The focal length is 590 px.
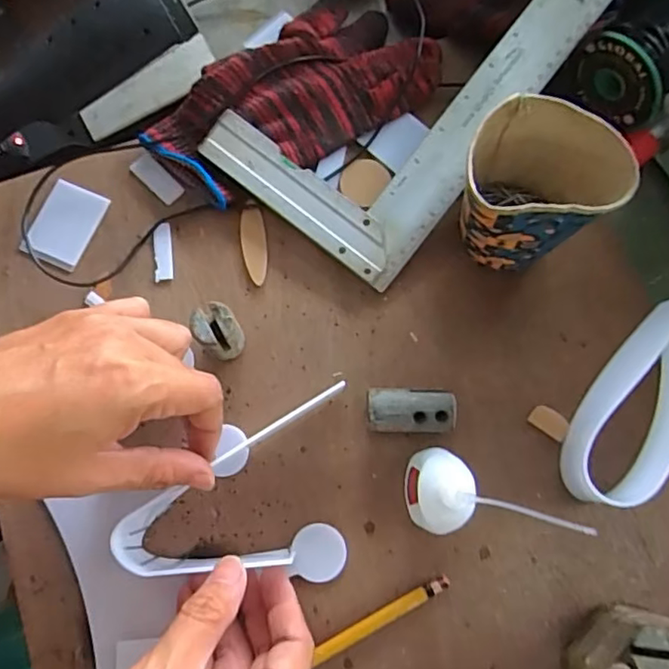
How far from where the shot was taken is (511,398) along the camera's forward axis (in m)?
0.362

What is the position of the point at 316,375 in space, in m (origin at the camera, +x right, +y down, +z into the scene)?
(-0.012, 0.026, 0.369)

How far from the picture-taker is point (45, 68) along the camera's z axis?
36.4 cm

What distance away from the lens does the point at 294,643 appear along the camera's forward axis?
0.288 metres

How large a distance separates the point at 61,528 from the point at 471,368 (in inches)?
10.34

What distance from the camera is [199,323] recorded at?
32.4 cm

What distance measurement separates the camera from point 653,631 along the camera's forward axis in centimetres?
28.9

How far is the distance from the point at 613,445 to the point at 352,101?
10.88 inches

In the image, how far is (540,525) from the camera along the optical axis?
13.69 inches

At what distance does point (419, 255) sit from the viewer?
0.379 meters

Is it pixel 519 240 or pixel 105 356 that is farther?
pixel 519 240

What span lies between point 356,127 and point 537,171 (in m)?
0.123

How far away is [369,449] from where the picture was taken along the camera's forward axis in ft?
1.177

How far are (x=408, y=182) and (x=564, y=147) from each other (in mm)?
94

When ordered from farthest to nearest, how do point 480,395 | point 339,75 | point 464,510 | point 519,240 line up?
point 339,75
point 480,395
point 519,240
point 464,510

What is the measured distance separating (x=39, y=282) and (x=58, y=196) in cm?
5.9

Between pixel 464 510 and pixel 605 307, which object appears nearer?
pixel 464 510

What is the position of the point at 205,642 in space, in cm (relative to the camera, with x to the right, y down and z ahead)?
(-5.9, 14.0, 26.9)

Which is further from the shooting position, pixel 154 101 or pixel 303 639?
pixel 154 101

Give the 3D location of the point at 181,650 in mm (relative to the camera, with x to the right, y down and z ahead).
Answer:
(-68, 140, 262)

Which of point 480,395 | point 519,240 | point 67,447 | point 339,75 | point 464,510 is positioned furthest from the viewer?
point 339,75

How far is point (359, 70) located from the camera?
40.3 cm

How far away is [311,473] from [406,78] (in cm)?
26.3
